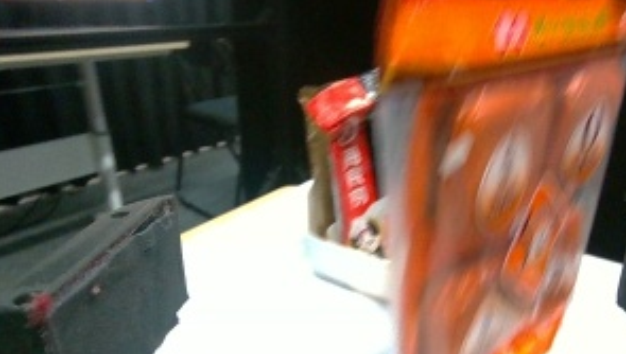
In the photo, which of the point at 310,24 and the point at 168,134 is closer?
the point at 310,24

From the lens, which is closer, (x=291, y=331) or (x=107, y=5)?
(x=291, y=331)

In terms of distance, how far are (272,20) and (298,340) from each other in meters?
1.21

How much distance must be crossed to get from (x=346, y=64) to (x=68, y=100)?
4.047ft

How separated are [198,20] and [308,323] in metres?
2.30

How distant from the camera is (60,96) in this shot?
198.4 cm

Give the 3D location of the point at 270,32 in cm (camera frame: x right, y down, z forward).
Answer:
(-12.4, -43.5, 144.0)

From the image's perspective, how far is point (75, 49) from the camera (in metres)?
1.10

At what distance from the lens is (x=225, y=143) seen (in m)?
2.83

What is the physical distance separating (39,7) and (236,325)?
6.397 ft

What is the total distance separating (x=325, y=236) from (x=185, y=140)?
2286mm

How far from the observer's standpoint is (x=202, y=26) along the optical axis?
1.33 m

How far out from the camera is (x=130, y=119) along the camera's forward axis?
7.757 ft

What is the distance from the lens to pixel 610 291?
17.64 inches

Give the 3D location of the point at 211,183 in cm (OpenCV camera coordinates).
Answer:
(-50.2, 3.5, 236.9)

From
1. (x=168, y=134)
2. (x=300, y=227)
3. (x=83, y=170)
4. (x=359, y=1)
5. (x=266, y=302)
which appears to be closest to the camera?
(x=266, y=302)

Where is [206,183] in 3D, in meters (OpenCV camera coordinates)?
(-0.523, 0.035, 2.369)

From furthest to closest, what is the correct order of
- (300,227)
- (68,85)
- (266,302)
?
(68,85) > (300,227) > (266,302)

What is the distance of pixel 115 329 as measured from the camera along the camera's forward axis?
67 millimetres

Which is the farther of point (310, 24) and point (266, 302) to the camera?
point (310, 24)

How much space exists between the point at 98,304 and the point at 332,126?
0.34 meters

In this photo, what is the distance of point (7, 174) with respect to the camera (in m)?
1.61

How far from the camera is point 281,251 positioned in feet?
1.75
